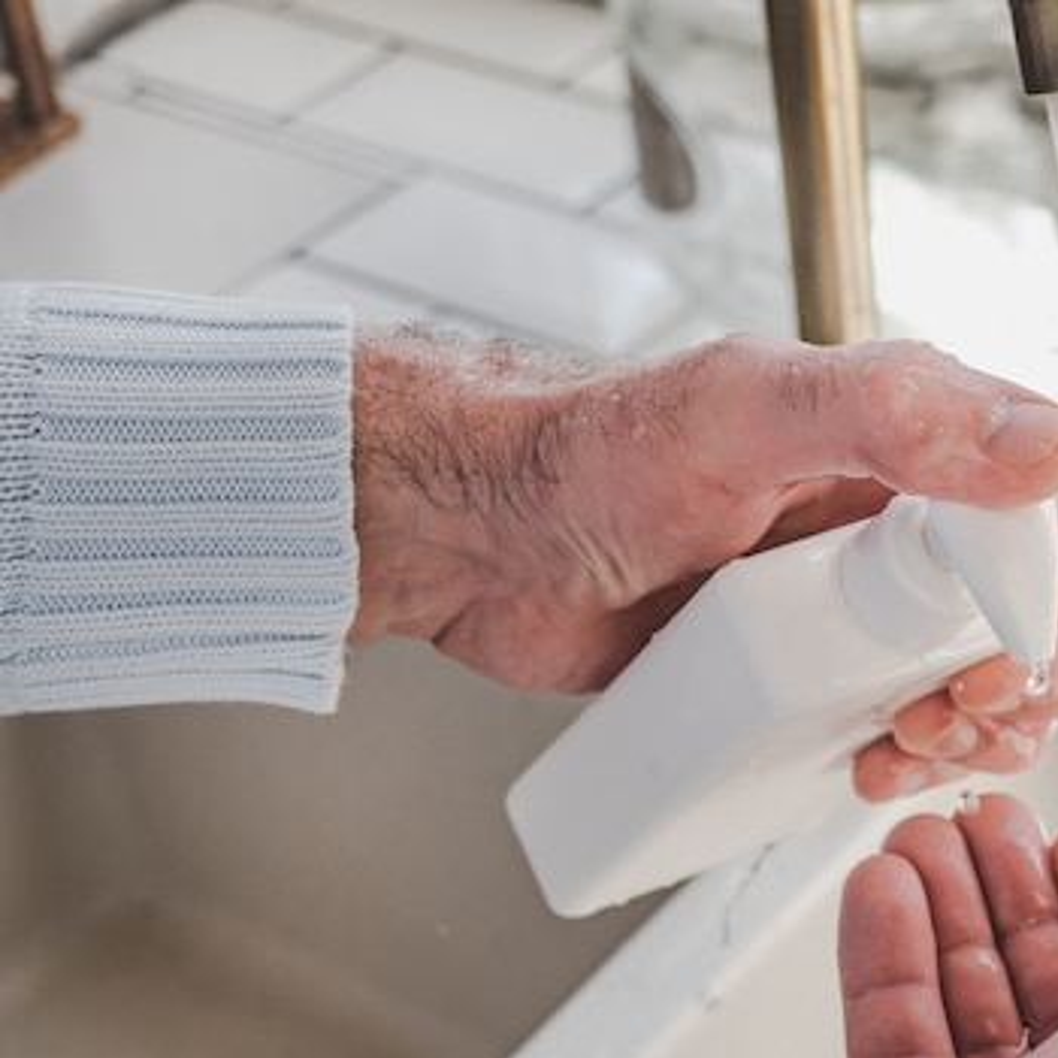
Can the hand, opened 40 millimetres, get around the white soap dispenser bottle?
no

